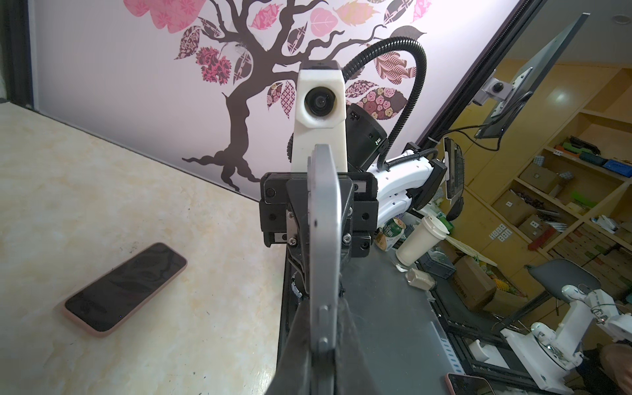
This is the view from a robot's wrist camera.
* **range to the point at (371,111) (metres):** 0.65
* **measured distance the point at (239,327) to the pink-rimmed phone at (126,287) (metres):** 0.18
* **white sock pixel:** not in frame
